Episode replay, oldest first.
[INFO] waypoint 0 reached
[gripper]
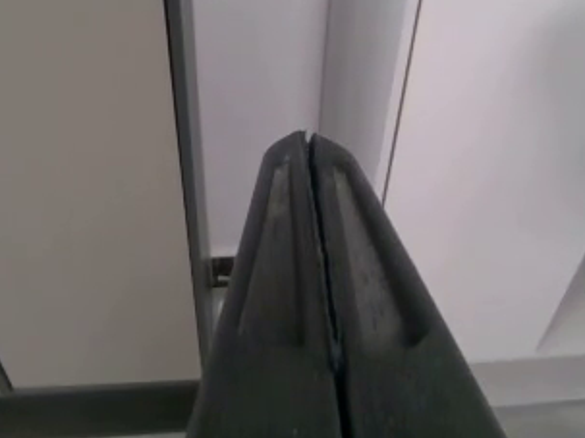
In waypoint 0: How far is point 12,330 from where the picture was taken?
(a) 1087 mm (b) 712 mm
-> b
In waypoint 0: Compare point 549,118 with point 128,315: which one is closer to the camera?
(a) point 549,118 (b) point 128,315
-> a
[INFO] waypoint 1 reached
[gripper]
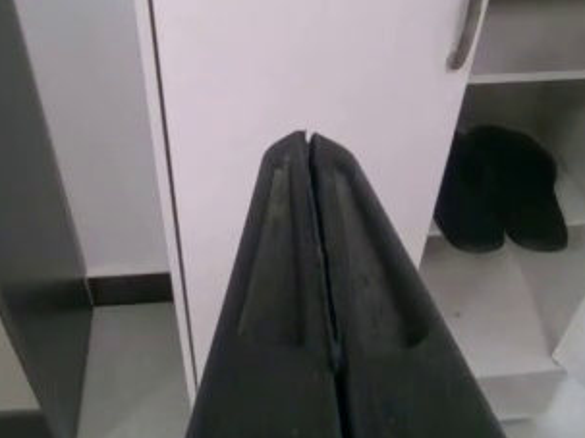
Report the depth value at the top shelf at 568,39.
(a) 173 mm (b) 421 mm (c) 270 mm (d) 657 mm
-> d
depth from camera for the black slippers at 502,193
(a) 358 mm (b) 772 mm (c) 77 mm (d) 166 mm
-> b
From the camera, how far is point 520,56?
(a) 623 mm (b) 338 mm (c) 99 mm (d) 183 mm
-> a
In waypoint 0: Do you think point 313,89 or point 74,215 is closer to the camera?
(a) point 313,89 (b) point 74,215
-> b
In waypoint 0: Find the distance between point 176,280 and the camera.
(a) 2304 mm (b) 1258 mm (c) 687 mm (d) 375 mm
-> c
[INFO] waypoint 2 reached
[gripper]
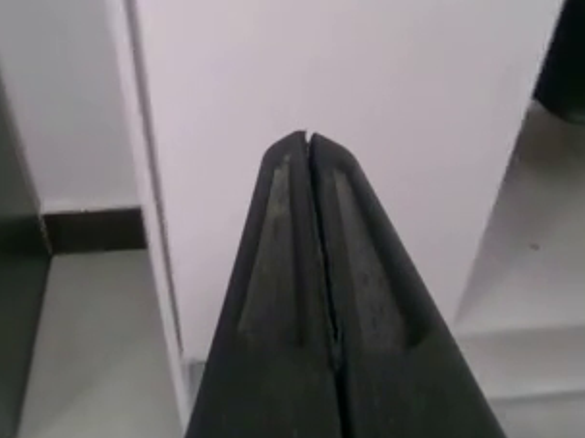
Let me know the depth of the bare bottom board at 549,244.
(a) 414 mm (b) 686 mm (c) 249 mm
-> b
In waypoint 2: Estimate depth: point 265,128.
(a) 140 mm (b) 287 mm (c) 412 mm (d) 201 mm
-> c
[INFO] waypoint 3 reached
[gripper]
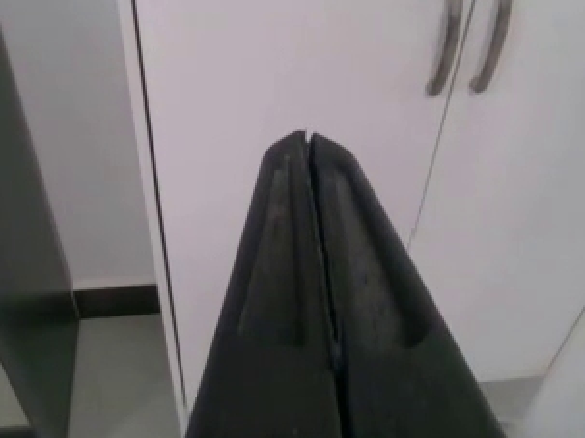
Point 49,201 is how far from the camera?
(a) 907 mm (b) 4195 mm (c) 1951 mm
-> a
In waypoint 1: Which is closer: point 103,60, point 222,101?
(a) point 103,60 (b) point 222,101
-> b
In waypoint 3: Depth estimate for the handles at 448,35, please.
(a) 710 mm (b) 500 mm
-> b
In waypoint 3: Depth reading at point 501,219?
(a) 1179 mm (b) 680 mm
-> b
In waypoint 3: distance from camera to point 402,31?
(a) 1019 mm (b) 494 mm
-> b
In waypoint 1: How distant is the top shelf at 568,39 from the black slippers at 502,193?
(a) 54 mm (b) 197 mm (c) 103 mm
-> b
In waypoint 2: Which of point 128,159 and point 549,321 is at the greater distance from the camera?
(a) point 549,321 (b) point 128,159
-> b
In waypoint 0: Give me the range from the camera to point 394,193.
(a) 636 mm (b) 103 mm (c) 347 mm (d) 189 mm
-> a
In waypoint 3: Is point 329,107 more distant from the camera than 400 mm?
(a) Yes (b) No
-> a
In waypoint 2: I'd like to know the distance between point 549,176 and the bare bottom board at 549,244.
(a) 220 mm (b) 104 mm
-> b
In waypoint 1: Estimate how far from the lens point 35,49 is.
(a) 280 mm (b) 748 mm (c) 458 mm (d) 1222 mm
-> b
